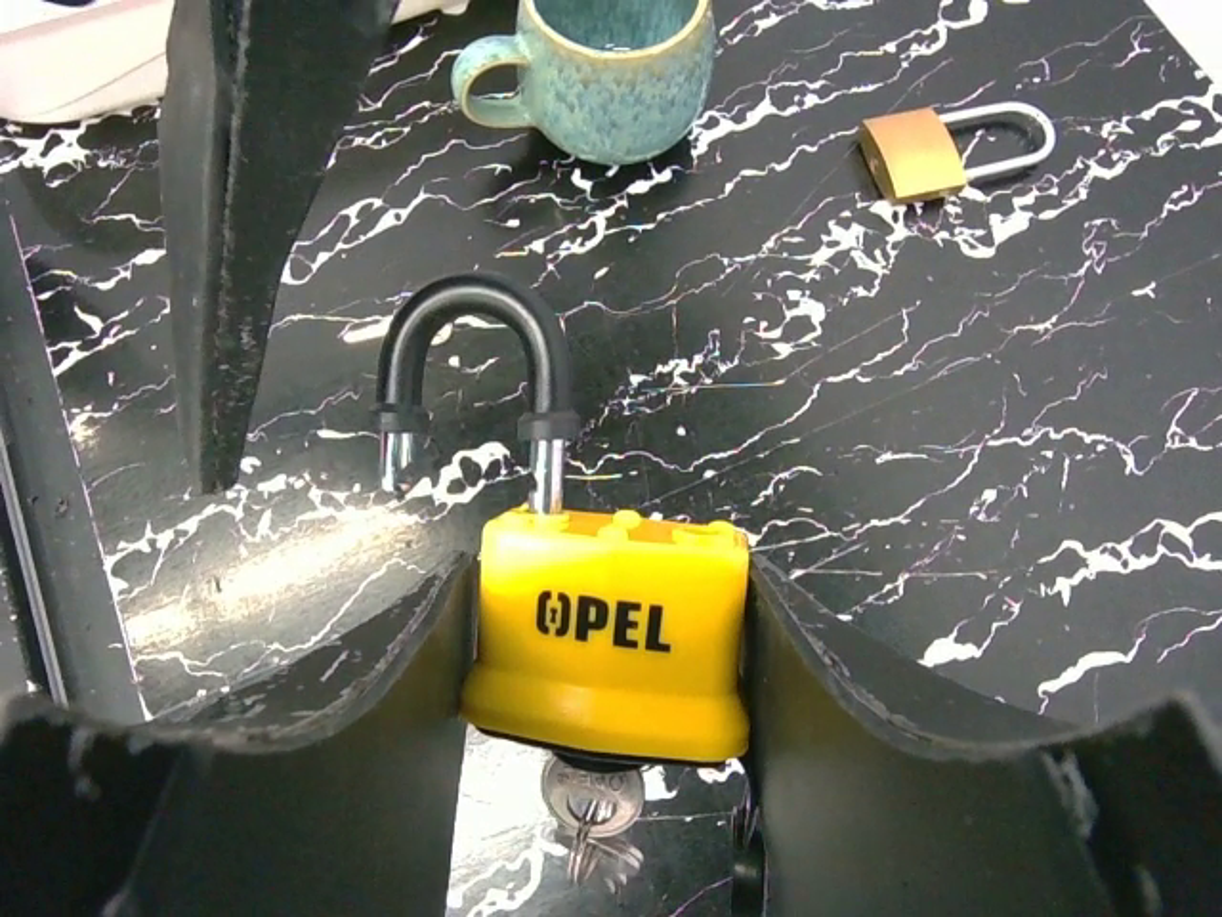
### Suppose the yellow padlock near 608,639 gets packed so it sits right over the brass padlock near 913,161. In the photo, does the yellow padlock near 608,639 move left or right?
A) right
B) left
A)

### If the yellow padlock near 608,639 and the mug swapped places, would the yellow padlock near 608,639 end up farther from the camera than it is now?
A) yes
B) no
A)

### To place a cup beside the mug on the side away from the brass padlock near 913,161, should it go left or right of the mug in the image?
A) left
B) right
A)

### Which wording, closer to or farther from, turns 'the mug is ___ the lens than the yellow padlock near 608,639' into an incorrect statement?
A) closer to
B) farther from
A)

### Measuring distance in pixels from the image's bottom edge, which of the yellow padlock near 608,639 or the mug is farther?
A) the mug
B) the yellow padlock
A)

